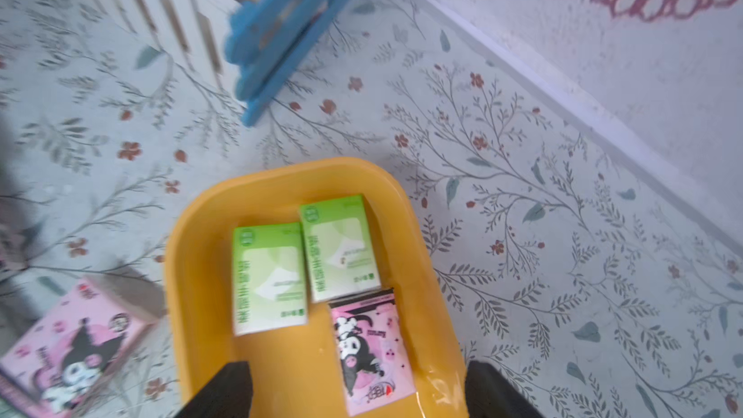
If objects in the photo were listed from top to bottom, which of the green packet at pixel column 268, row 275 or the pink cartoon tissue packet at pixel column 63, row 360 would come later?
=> The pink cartoon tissue packet.
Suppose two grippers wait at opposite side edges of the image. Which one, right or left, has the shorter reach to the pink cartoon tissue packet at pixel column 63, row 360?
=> Left.
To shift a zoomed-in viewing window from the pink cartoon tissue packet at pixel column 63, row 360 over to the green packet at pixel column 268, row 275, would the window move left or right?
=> Right.
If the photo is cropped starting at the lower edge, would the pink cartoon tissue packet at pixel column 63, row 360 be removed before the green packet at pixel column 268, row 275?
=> Yes.
